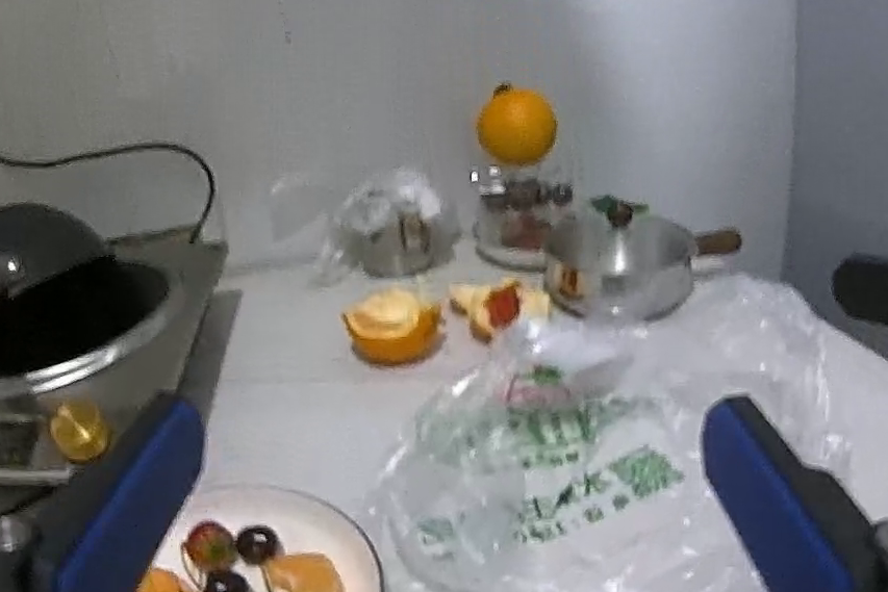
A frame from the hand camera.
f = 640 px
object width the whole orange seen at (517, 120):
9.0 centimetres.
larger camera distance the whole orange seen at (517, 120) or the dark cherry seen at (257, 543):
The whole orange.
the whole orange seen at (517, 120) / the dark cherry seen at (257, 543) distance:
52.4 centimetres.
